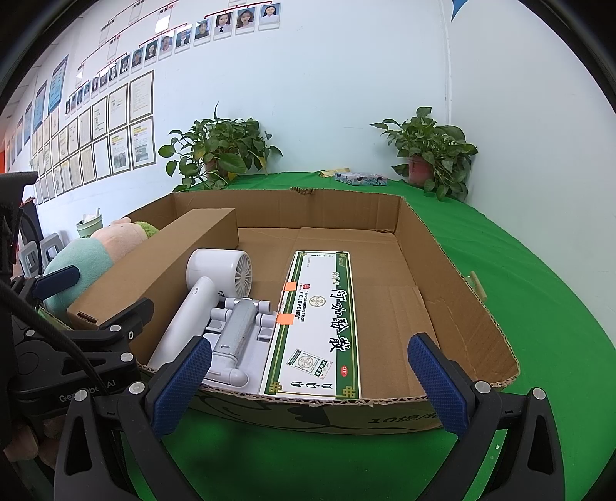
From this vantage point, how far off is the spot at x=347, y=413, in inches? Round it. 4 in.
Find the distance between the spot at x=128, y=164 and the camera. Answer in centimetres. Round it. 111 cm.
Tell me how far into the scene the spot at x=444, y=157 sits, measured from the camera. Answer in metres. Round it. 0.74 m.
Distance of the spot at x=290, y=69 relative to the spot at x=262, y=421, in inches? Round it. 50 in.
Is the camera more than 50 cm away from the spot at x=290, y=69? Yes.
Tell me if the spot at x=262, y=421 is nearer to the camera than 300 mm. Yes.
